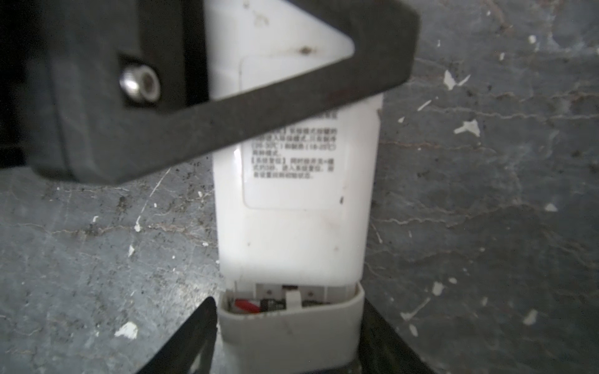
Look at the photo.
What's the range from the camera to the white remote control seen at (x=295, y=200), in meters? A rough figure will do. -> 0.07 meters.
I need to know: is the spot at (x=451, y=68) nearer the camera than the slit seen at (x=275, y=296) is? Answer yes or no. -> No.
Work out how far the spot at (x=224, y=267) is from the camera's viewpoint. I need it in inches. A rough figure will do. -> 3 inches.
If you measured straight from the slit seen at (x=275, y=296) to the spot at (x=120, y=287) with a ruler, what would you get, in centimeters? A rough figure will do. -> 10 centimeters.
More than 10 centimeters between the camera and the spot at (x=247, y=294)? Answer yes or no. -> No.
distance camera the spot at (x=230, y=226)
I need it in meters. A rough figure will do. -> 0.07 meters.
